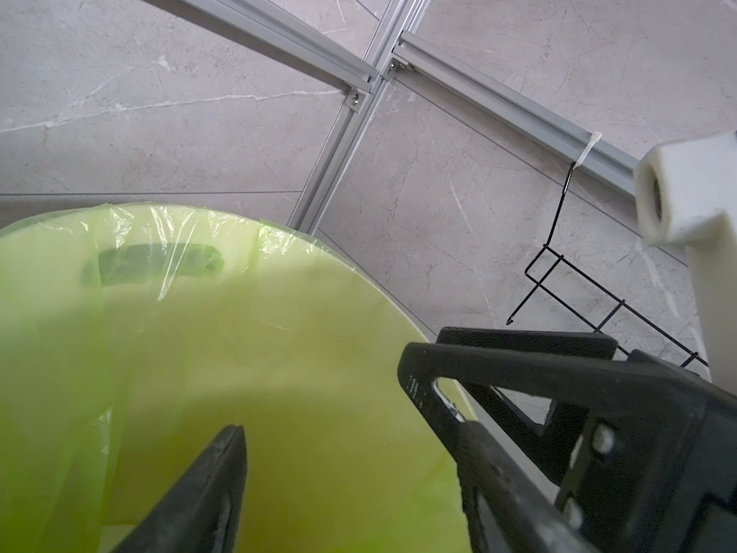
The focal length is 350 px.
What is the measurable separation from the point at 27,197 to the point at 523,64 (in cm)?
52.0

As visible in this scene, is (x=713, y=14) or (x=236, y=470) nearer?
(x=236, y=470)

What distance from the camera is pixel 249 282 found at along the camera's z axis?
26.8cm

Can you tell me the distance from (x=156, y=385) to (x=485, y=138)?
440 mm

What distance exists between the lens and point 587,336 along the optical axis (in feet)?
0.53

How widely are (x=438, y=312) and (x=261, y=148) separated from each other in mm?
326

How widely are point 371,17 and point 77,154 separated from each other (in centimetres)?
36.7

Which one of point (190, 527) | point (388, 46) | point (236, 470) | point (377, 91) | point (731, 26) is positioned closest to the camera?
point (190, 527)

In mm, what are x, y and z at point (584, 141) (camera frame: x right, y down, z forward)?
(232, -138, 382)

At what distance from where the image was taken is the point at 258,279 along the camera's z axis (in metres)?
0.27

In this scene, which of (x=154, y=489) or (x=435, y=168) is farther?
(x=435, y=168)

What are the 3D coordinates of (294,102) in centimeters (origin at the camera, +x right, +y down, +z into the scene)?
(-9.3, -20.4, 41.9)

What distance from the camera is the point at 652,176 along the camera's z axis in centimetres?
12.5

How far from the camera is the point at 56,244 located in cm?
15.8

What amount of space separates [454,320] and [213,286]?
14.21 inches

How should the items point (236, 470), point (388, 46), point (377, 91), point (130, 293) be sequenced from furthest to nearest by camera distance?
point (377, 91)
point (388, 46)
point (130, 293)
point (236, 470)

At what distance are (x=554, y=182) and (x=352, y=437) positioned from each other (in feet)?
1.18

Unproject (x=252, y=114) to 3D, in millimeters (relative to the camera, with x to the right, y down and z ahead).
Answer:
(-133, -173, 381)

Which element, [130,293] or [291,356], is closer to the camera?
[130,293]

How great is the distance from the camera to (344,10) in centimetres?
39.2

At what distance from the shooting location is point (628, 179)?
371mm

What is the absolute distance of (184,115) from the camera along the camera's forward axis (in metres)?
0.32

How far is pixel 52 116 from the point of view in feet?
0.78
